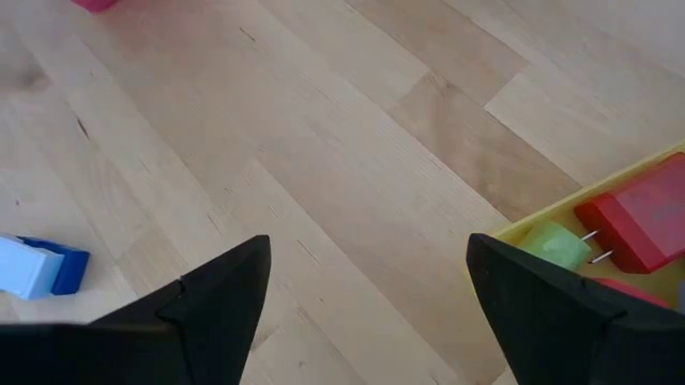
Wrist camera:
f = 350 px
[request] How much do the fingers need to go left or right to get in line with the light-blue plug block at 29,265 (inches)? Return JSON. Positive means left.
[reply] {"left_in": 9.4}
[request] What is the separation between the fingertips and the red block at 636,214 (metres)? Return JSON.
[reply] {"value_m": 0.165}
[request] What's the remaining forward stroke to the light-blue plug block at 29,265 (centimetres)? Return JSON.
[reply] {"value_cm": 12.2}
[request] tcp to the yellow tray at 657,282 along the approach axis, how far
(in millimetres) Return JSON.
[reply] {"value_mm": 73}
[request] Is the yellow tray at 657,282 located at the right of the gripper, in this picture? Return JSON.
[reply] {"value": true}
